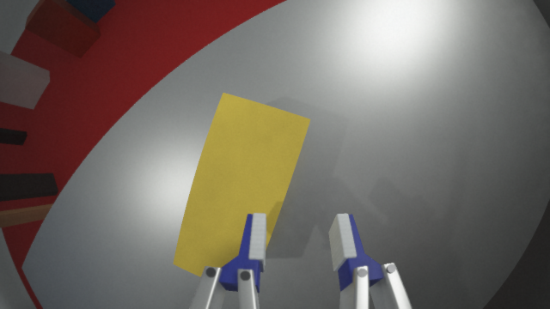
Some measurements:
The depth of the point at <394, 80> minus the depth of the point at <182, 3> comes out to -36.9 inches.
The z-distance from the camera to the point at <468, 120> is 7.2 inches.
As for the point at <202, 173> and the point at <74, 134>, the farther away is the point at <74, 134>.
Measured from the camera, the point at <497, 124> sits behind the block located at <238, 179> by 2.1 inches.
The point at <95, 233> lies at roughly 7.7 inches from the camera.
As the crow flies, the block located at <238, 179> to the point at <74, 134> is 72.1 inches.
